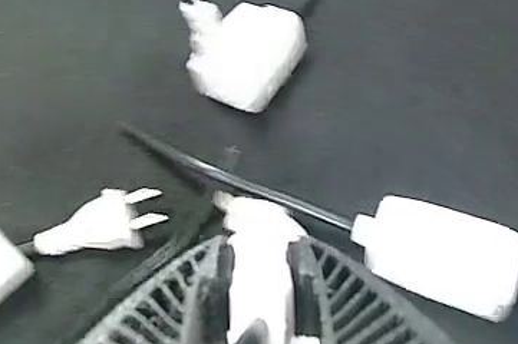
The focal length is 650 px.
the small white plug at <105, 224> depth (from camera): 26.6 cm
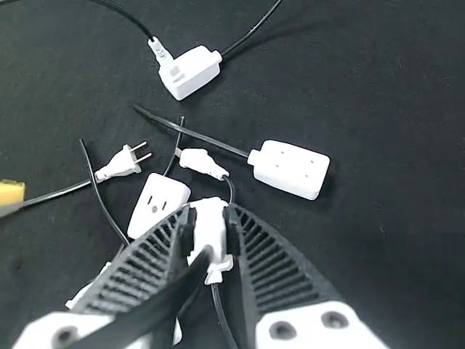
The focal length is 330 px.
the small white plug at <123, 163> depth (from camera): 26.2 cm
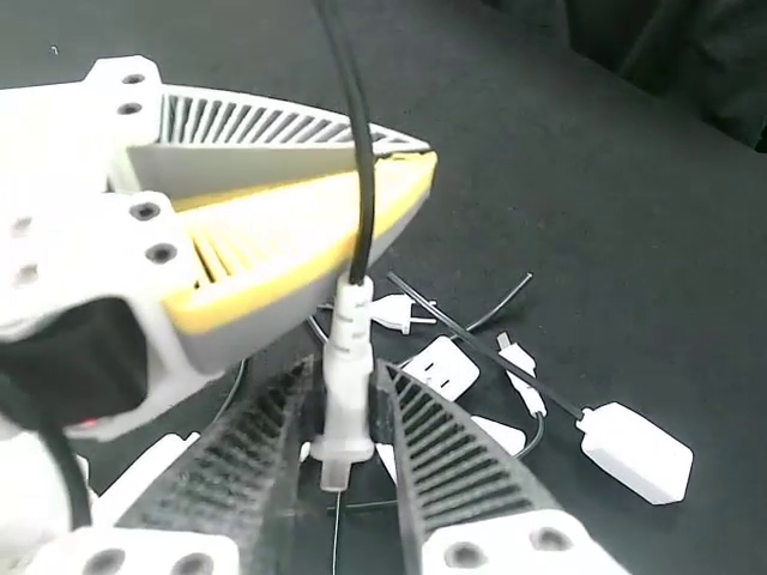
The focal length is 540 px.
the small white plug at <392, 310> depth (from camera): 31.8 cm
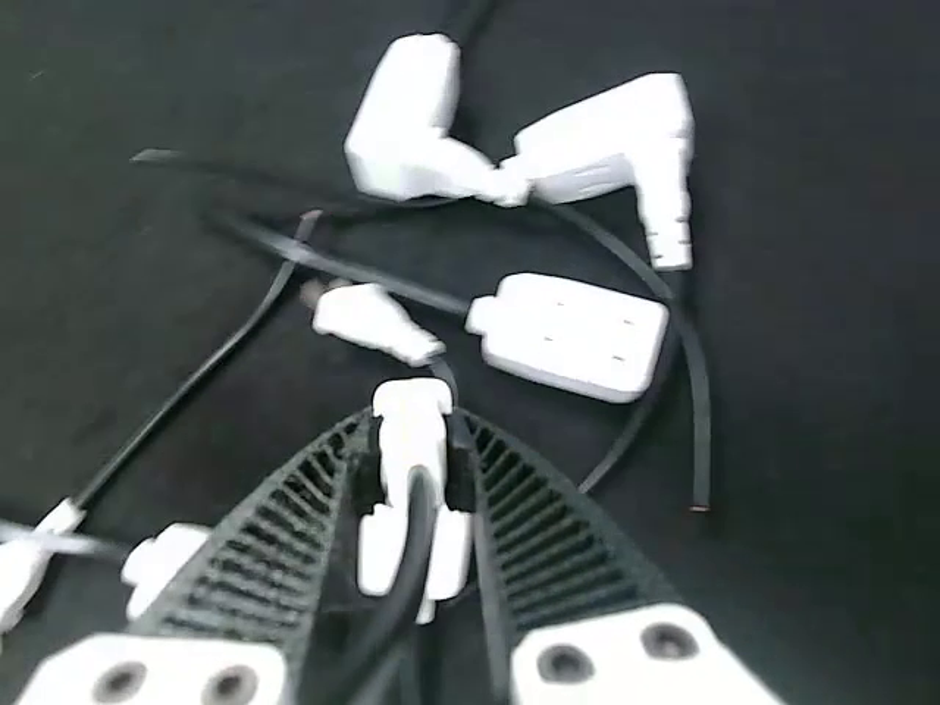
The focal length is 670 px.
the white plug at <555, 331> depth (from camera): 19.8 cm
